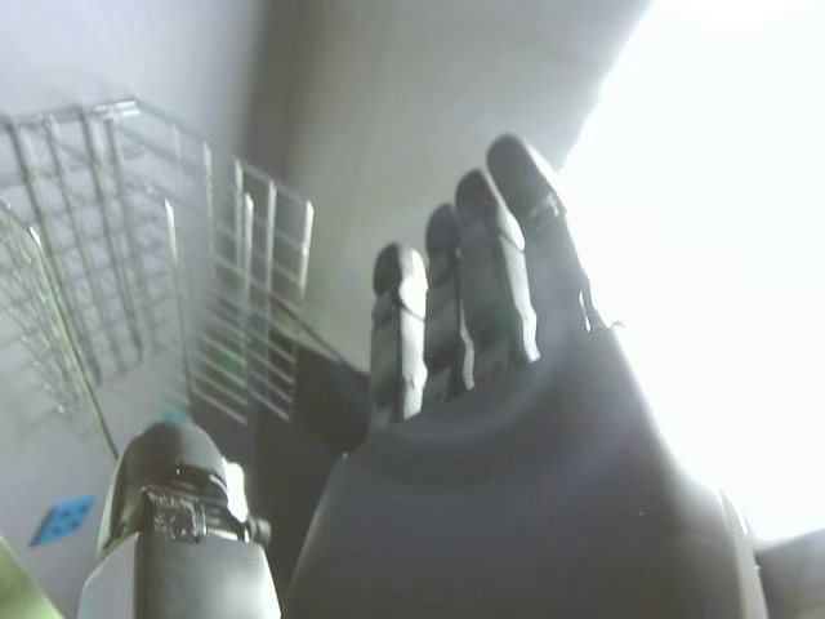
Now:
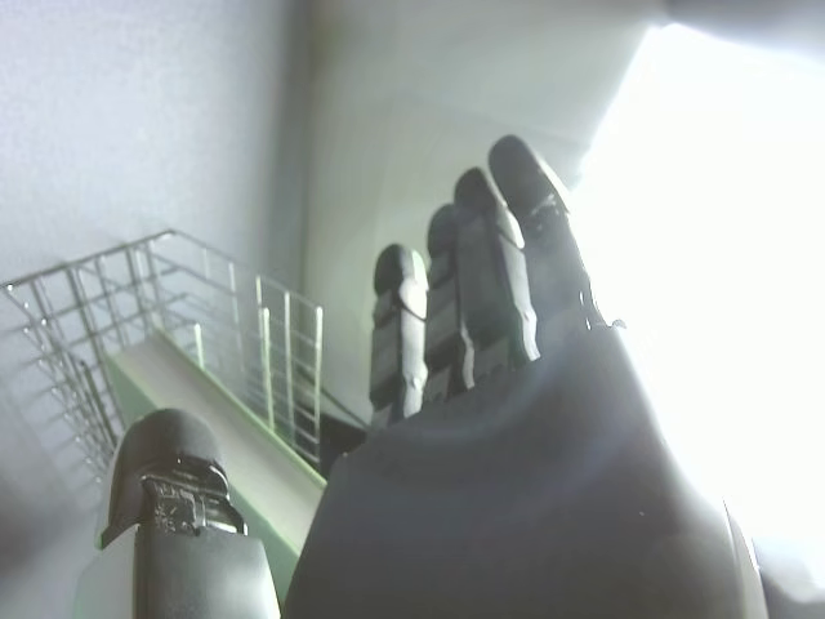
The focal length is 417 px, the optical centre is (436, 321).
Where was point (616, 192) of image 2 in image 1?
[630, 122]
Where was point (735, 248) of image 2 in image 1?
[736, 196]
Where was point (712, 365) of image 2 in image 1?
[690, 315]
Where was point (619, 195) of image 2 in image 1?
[632, 125]
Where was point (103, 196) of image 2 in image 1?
[56, 41]
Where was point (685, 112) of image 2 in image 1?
[715, 41]
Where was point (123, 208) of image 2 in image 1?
[79, 61]
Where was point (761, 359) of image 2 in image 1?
[737, 312]
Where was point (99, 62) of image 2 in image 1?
out of view
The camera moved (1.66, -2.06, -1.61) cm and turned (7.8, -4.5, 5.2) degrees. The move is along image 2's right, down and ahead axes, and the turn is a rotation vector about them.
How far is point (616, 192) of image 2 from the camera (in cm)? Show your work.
In image 1: (630, 122)
Lens distortion: small
Without the rotation = (630, 122) rotated by (-7.8, 4.5, -5.2) degrees = (643, 164)
Shift in y = 164 - 192 = -28 px
Pixels from centre = 164 - 321 = -157 px
Depth = (focal length · move down - pixels from centre · move ahead) / shift = (417 · (-2.06) - (-157) · (-1.61)) / (-28) = (-859.02 - 252.77) / (-28) = -1111.79 / (-28) = 39.7 cm
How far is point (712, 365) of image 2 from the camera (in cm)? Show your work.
In image 1: (690, 315)
Lens distortion: small
Without the rotation = (690, 315) rotated by (-7.8, 4.5, -5.2) degrees = (739, 347)
Shift in x = 739 - 712 = 27 px
Pixels from centre = 739 - 436 = 303 px
Depth = (focal length · move right - pixels from centre · move ahead) / shift = (417 · 1.66 - 303 · (-1.61)) / 27 = (692.22 - (-487.83)) / 27 = 1180.05 / 27 = 43.7 cm
